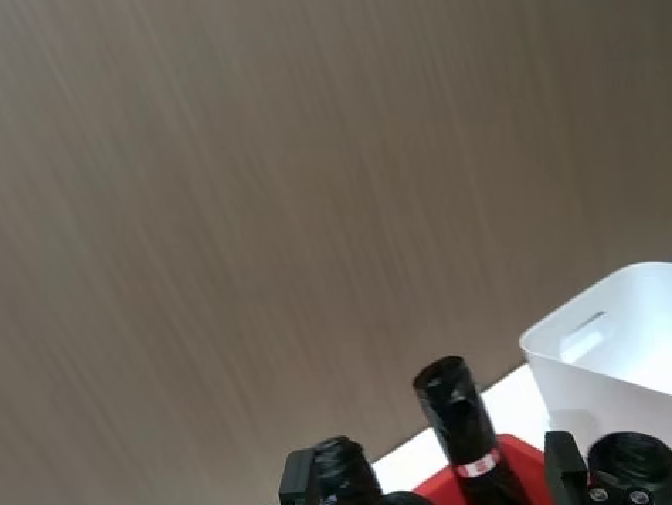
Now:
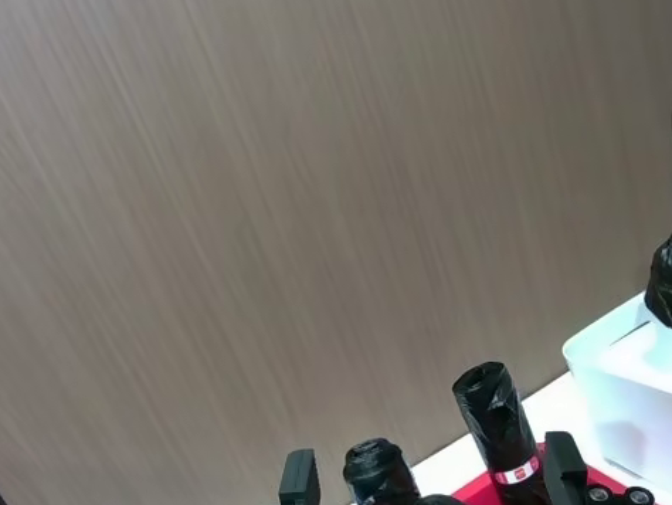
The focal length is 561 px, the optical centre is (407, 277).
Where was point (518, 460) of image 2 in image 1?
[478, 453]
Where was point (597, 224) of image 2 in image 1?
[552, 217]
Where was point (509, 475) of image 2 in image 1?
[470, 468]
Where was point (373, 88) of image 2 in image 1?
[327, 81]
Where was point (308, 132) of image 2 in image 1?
[260, 125]
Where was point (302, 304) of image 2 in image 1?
[258, 302]
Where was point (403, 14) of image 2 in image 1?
[356, 6]
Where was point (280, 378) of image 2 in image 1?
[235, 378]
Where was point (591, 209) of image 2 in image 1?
[546, 202]
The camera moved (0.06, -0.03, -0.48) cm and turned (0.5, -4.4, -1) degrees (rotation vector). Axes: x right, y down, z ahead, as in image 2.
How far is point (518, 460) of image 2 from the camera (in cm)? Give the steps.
In image 1: (478, 453)
Lens distortion: small
Corrected for the turn = (478, 453) rotated by (-0.5, 4.4, 1) degrees = (519, 462)
Disparity in y = 462 − 460 = 2 px, too small to triangulate
Depth by eye ≈ 39.6 cm
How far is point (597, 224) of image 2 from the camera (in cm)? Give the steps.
In image 1: (552, 217)
Lens distortion: small
Corrected for the turn = (552, 217) rotated by (-0.5, 4.4, 1) degrees = (600, 224)
Disparity in x = 600 − 597 = 3 px, too small to triangulate
Depth by eye ≈ 67.5 cm
